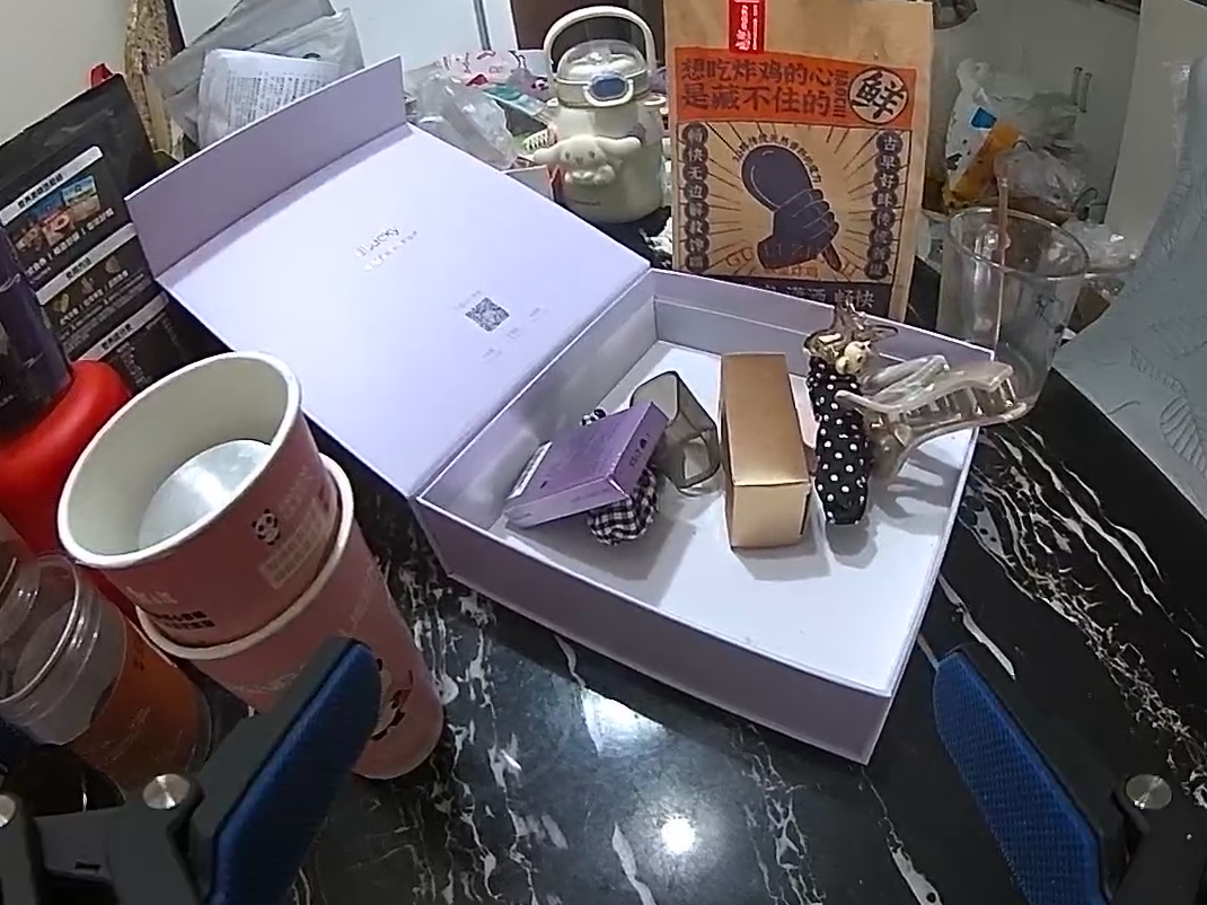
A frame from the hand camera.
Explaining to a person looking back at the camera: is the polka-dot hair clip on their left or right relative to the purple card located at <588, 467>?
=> left
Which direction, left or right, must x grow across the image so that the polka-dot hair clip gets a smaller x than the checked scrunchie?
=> left
